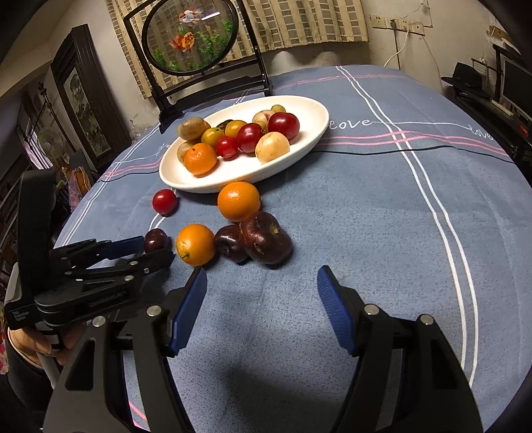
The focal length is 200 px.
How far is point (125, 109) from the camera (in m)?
1.224
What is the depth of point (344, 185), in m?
0.186
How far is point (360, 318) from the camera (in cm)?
7.0
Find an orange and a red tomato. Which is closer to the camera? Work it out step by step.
Orange: pixel (195, 244), depth ≈ 15.2 cm
Red tomato: pixel (165, 202), depth ≈ 22.6 cm
Depths: 15.2 < 22.6
Answer: orange
